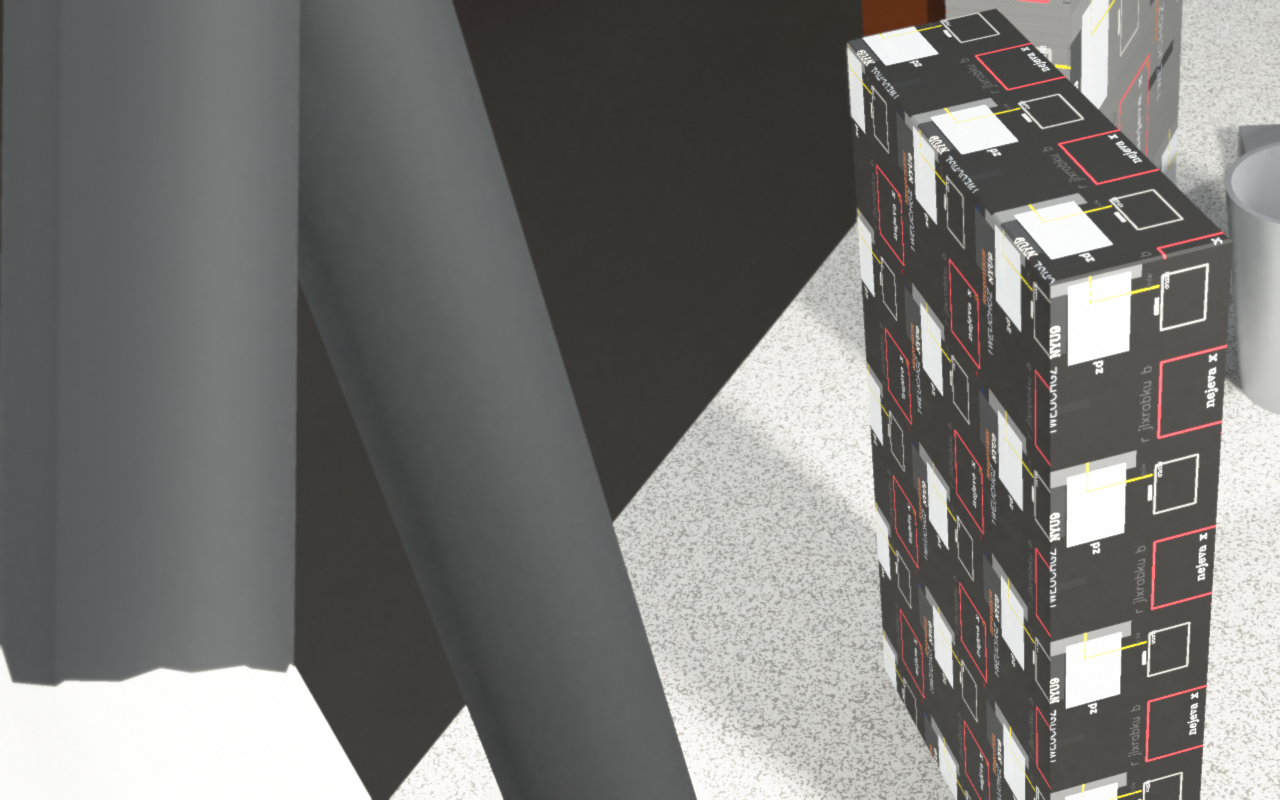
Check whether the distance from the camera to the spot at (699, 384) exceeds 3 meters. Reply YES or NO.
NO.

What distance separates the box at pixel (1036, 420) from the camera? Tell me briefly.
Approximately 0.633 meters.

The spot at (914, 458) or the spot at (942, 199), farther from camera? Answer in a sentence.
The spot at (914, 458) is further.

